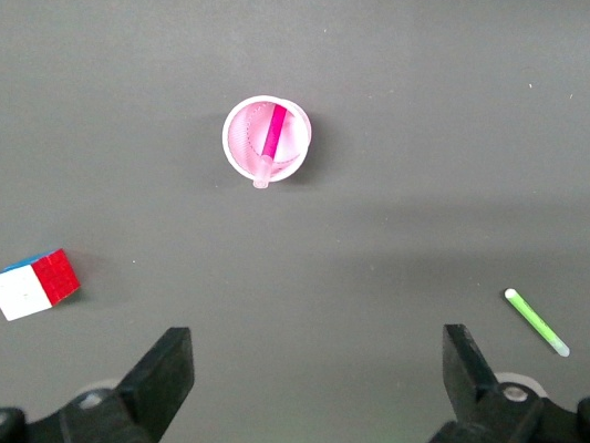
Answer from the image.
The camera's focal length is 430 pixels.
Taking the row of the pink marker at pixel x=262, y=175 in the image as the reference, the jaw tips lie below it.
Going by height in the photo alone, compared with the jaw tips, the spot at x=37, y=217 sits higher.
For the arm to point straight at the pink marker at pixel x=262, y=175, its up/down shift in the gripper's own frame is 5.4 cm up.
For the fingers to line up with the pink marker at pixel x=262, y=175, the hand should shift 7.8 cm left.
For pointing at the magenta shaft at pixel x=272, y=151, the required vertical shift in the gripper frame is up.
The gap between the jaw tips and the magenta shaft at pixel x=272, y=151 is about 33.2 cm.
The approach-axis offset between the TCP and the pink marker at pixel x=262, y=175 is 29.3 cm.
